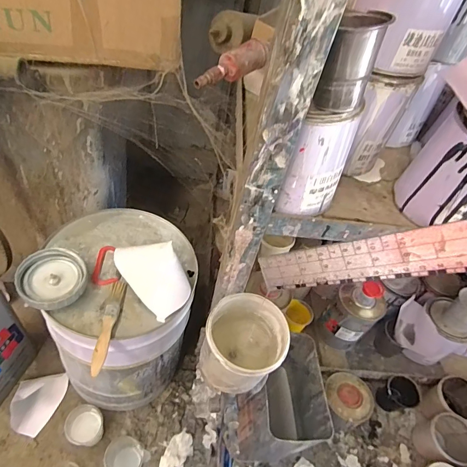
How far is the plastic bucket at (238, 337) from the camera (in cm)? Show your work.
Edge pixels: (242, 292), (242, 393)
Actual size across the line of sight ≈ 12.6 cm
Size in the image = 393 - 292 = 101 px
Focal length ≈ 360 px
Depth = focal length * actual size / size in the image = 360 * 12.6 / 101 = 44.9 cm
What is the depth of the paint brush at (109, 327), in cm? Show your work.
Edge pixels: (120, 278), (95, 377)
Actual size across the line of sight ≈ 15.2 cm
Size in the image = sqrt((120 - 95)^2 + (377 - 278)^2) = 102 px
Depth = focal length * actual size / size in the image = 360 * 15.2 / 102 = 53.6 cm
